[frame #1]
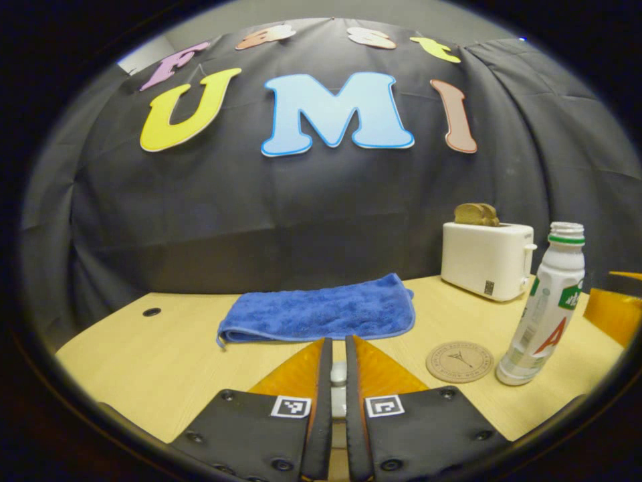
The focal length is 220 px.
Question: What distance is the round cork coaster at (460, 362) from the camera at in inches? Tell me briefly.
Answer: 7.8 inches.

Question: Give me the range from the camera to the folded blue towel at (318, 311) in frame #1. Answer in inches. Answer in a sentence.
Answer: The depth is 14.8 inches.

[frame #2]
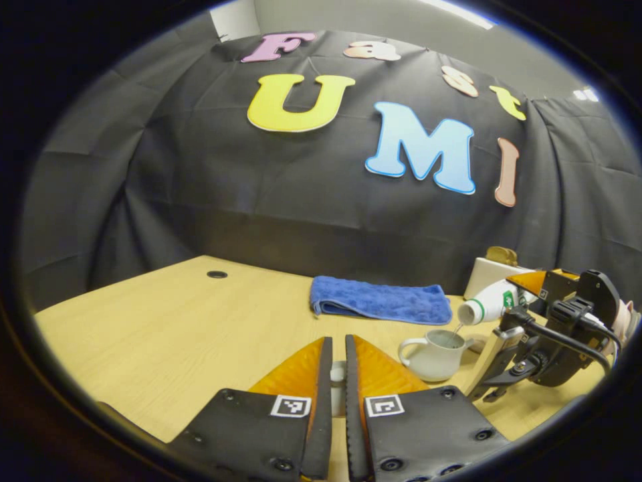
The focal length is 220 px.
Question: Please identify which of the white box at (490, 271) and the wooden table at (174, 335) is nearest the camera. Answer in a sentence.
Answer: It looks like the wooden table is nearer.

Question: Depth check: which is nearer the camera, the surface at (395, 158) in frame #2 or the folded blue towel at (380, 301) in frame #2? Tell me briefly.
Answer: The folded blue towel at (380, 301) in frame #2, it seems.

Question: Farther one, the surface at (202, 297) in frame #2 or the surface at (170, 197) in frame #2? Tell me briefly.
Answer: Farther: the surface at (170, 197) in frame #2

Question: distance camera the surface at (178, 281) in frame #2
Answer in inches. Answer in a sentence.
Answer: I'd estimate 17.6 inches.

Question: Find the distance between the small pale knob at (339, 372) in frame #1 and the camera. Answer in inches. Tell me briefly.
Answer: Close to 3.5 inches.

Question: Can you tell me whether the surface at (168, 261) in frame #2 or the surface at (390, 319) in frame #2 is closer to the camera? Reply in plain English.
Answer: The surface at (390, 319) in frame #2, by the look of it.

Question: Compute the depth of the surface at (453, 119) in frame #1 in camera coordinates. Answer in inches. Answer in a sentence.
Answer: It's about 19.7 inches away.

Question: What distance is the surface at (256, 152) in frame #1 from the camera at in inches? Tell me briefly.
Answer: Approximately 19.9 inches.

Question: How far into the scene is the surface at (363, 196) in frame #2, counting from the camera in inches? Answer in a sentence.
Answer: The camera is 25.4 inches from the surface at (363, 196) in frame #2.

